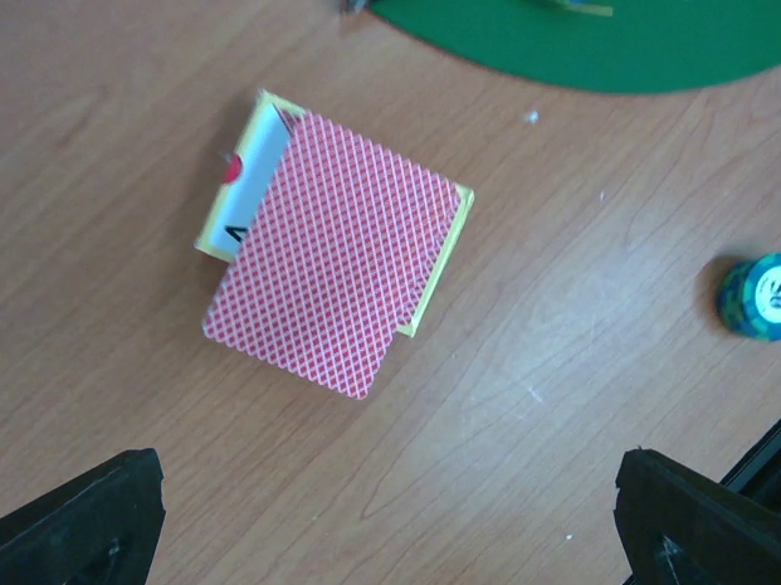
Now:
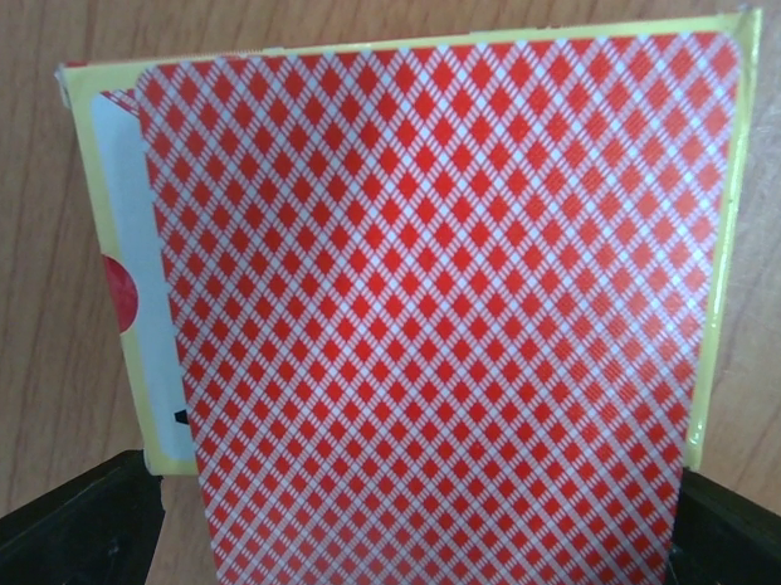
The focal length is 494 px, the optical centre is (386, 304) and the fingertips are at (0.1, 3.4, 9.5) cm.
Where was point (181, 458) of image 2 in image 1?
[215, 246]
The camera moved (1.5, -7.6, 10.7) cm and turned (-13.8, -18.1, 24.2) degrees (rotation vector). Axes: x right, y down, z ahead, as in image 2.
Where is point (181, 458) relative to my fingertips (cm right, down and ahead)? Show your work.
In image 1: (215, 246)
Lens distortion: small
Without the rotation = (215, 246) rotated by (13.8, 18.1, -24.2) degrees = (337, 173)
Parallax in y = 173 - 458 = -285 px
Pixels from centre = 173 - 304 = -131 px
Depth = (focal length · move down - pixels from centre · move ahead) / parallax = (494 · (-7.6) - (-131) · 10.7) / (-285) = (-3754.4 - (-1401.7)) / (-285) = -2352.7 / (-285) = 8.3 cm
Right of the camera = (x - centre x) · depth / focal length = (181 - 386) · 8.3 / 494 = -3.4 cm
Down from the camera = (y - centre y) · depth / focal length = (458 - 304) · 8.3 / 494 = 2.6 cm
From the fingertips = (right, down, depth) - fingertips = (-3.4, 2.6, 8.3) - (0.1, 3.4, 9.5) = (-3.5, -0.8, -1.2) cm
Between the fingers? maybe
